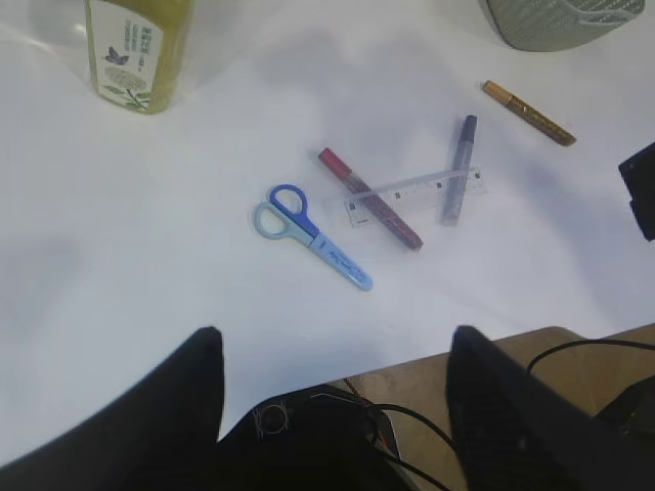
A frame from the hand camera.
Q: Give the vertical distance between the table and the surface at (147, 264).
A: About 0.000 metres.
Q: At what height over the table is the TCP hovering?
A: About 0.289 metres.
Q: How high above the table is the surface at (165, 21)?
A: About 0.124 metres.
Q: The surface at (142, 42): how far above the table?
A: About 0.102 metres.
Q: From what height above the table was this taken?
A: About 0.403 metres.
